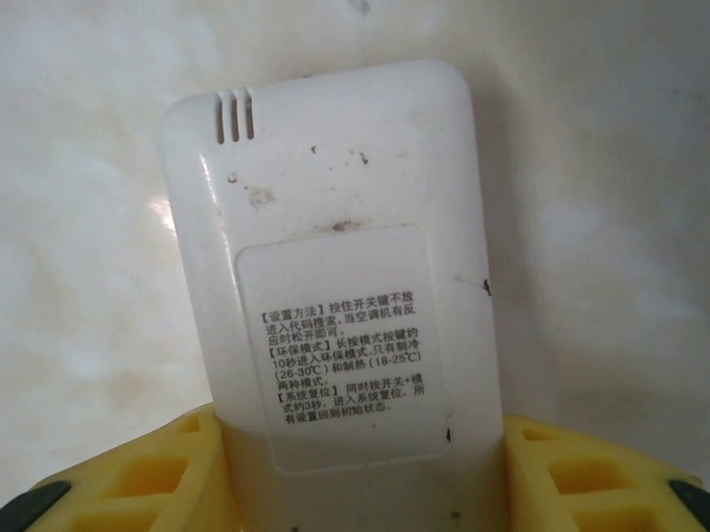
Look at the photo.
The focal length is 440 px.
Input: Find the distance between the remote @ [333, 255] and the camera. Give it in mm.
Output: 73 mm
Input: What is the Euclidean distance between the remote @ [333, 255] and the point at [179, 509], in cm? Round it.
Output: 4 cm
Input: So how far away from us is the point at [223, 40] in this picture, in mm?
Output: 105 mm
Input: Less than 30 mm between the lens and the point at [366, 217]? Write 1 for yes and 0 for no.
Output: 0
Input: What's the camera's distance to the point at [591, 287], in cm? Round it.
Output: 10 cm
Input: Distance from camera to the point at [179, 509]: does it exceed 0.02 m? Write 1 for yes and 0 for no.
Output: 1
